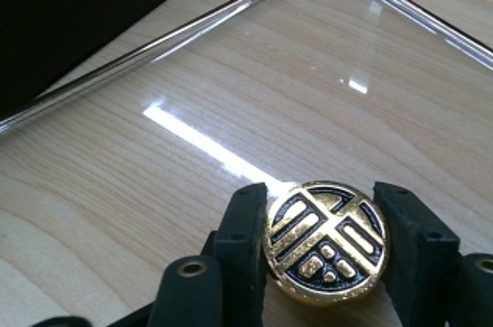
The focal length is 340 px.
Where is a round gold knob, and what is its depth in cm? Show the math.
Location: (325, 240)
Endpoints: (309, 182), (341, 300)
Span in the image = √((341 − 309)² + (300 − 182)²) = 122 px
True span ≈ 3.0 cm
Depth = focal length × true span / span in the image = 340 × 3.0 / 122 = 8.4 cm
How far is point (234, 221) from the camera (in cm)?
7.7
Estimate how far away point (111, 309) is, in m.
0.106
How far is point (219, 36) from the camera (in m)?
0.166
